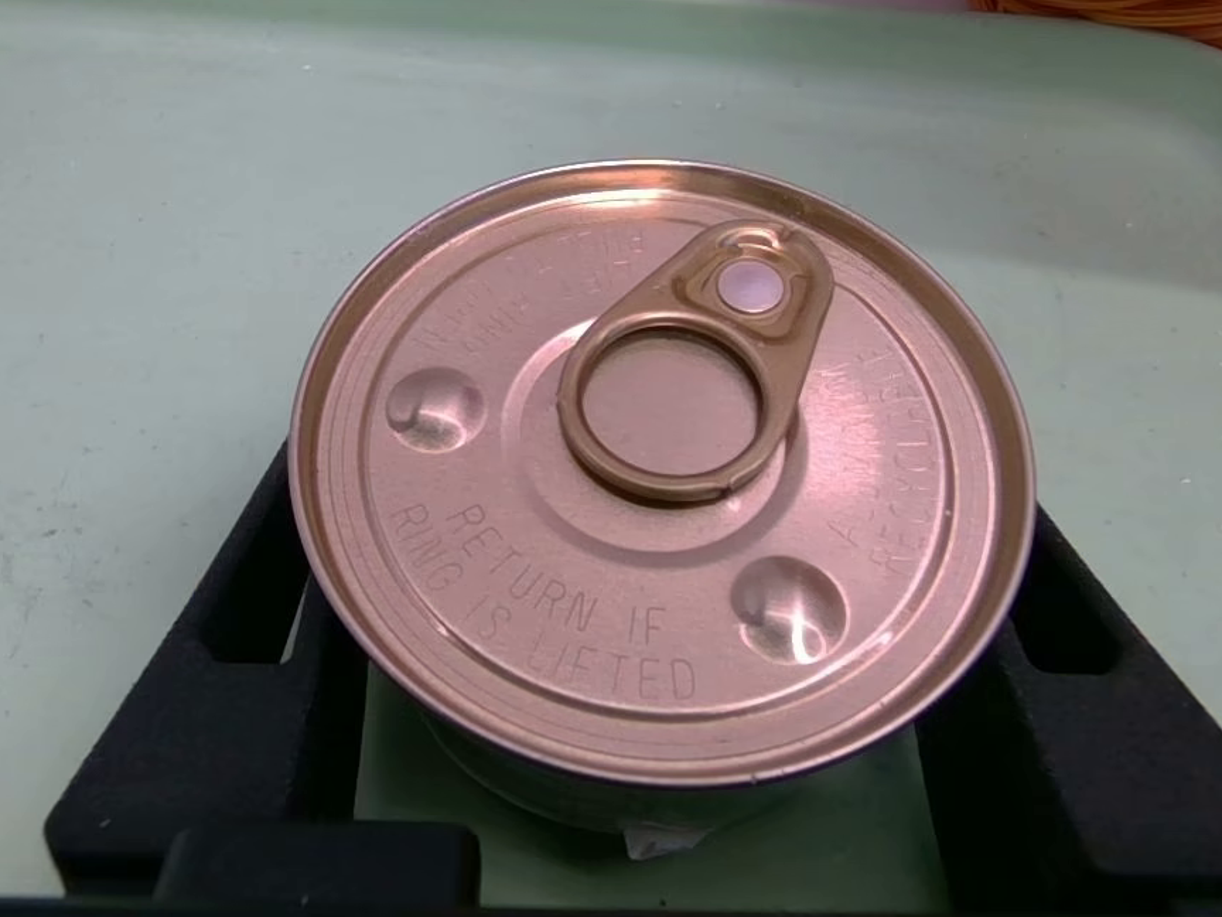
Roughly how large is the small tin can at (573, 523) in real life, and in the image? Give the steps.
Real size ~ 6.8 cm
Edges: (363, 645), (960, 301)
Size in the image = sqrt((960 - 363)**2 + (645 - 301)**2) = 689 px
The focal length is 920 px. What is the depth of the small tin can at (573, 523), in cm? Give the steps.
Depth = focal length * real size / size in the image = 920 * 6.8 / 689 = 9.1 cm
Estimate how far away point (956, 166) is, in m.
0.163
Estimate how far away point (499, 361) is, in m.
0.090
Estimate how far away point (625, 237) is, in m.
0.098
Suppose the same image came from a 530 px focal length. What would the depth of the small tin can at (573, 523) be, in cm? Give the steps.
Depth = focal length * real size / size in the image = 530 * 6.8 / 689 = 5.2 cm
